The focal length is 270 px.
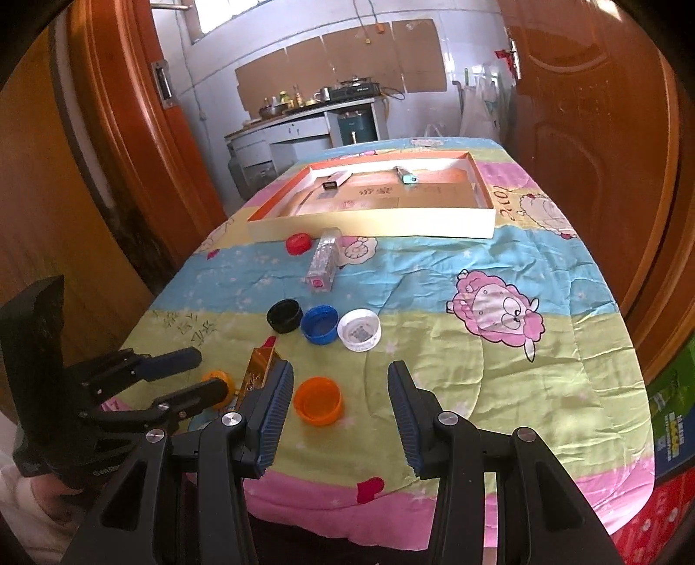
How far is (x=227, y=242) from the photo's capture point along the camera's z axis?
1.215 feet

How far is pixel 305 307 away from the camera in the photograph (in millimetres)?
232

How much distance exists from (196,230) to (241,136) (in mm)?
1814

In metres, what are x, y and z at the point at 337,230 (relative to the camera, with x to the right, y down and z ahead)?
(-0.006, -0.073, 0.285)

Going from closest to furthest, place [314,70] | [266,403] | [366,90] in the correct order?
1. [266,403]
2. [366,90]
3. [314,70]

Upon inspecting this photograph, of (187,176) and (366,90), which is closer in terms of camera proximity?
(187,176)

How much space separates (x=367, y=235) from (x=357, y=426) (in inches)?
8.00

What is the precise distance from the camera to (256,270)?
29.6 centimetres

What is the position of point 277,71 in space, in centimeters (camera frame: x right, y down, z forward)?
(-56.1, -194.8, 164.8)

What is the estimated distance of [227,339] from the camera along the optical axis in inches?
8.87

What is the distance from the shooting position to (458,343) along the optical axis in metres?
0.17

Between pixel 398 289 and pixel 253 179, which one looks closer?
pixel 398 289

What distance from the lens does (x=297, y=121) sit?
1535mm

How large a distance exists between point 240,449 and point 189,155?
460 mm

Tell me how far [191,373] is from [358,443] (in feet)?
0.52

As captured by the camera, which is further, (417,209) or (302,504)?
(417,209)

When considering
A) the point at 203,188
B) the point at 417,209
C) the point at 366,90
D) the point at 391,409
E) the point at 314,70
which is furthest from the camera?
the point at 314,70

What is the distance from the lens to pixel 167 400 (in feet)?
0.43

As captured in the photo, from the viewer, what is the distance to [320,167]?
0.47 meters

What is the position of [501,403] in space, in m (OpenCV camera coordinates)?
(0.095, 0.063, 0.132)

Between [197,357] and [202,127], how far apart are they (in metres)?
3.02

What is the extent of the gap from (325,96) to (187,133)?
1918 millimetres

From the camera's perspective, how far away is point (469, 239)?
247mm
